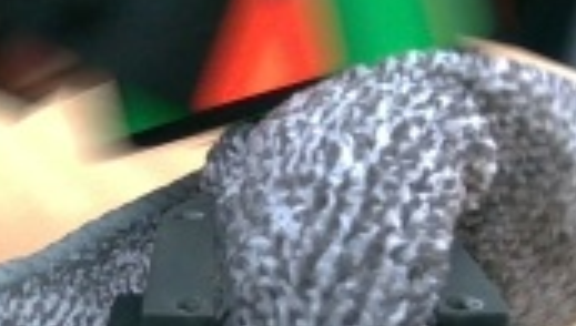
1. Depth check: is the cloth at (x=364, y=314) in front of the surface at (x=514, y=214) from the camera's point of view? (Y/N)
Y
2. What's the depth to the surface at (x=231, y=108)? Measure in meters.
Somewhere near 0.101 meters.
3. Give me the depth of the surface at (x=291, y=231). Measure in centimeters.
It's roughly 7.6 centimeters from the lens.
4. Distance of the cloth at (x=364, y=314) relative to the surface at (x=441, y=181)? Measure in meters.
The distance is about 0.017 meters.
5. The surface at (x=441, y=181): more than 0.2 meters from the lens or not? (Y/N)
N
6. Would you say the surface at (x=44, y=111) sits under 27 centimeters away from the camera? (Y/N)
N
